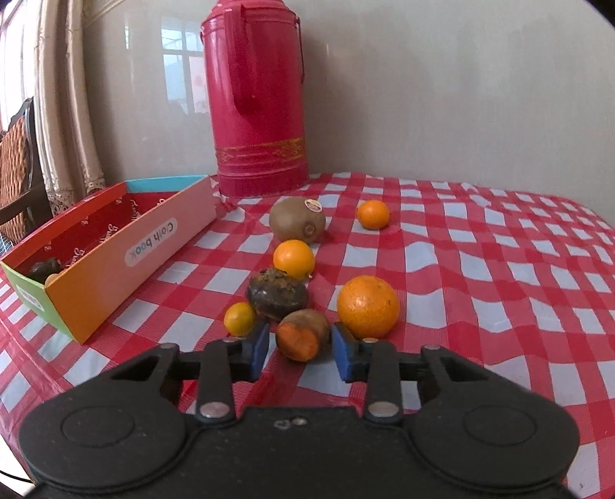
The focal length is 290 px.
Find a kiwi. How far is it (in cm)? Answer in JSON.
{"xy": [291, 219], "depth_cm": 26.9}
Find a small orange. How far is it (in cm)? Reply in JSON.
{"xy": [372, 213], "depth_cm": 29.6}
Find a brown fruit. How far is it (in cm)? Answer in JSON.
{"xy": [304, 331], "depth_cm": 15.4}
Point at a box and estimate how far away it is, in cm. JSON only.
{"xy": [116, 236], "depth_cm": 20.8}
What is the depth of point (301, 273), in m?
0.225
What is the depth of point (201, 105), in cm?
52.9
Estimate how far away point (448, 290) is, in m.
0.200
